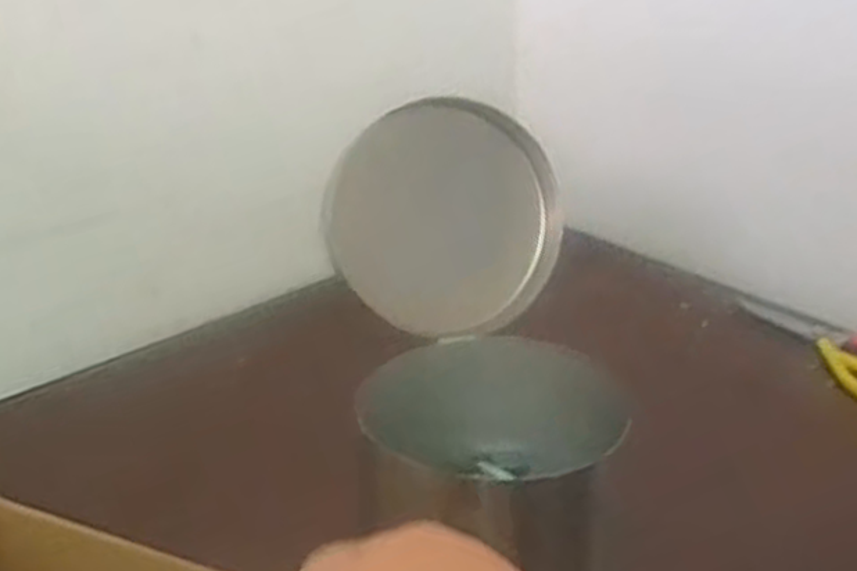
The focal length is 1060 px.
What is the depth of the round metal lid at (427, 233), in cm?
67.3
